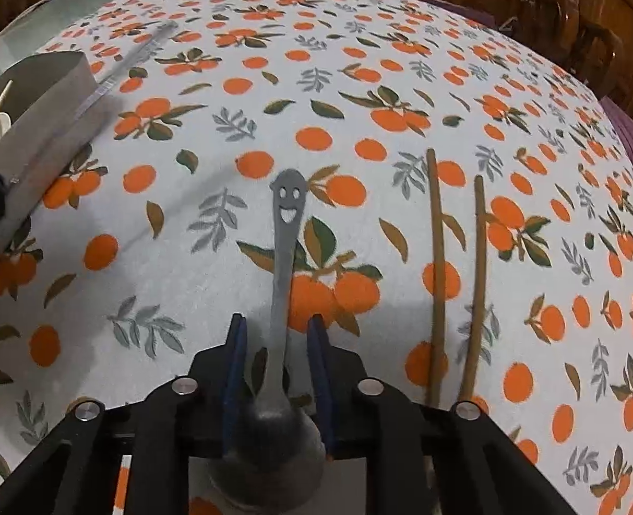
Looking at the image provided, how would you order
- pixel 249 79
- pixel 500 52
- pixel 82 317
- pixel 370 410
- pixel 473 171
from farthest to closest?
pixel 500 52 > pixel 249 79 > pixel 473 171 > pixel 82 317 > pixel 370 410

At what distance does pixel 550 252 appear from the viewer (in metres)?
0.17

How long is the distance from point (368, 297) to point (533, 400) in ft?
0.34

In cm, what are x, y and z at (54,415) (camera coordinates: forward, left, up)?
(9.5, 11.5, -7.4)

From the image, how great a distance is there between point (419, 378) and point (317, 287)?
6.0cm

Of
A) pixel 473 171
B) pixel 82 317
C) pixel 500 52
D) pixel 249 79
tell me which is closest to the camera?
pixel 82 317

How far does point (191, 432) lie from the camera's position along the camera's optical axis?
6.2 centimetres

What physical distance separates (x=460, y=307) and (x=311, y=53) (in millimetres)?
231

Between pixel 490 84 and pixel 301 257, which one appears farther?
pixel 490 84

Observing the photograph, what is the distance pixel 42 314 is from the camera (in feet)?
0.38

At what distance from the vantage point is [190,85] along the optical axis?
0.666 ft

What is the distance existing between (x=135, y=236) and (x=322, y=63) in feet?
0.65

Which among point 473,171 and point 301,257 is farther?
point 473,171

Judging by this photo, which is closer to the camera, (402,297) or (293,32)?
(402,297)

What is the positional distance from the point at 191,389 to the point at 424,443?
0.06 m

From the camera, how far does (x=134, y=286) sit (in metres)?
0.13

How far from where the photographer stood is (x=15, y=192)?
122 mm

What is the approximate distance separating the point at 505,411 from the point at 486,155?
16.4cm

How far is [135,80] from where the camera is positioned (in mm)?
206

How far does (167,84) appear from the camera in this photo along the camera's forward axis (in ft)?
0.67

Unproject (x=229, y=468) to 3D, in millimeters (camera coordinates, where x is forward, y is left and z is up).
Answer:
(90, 27, -73)

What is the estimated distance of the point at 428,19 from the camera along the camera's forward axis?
0.33 meters

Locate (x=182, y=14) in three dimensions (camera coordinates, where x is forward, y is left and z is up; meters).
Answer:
(0.282, 0.152, 0.296)
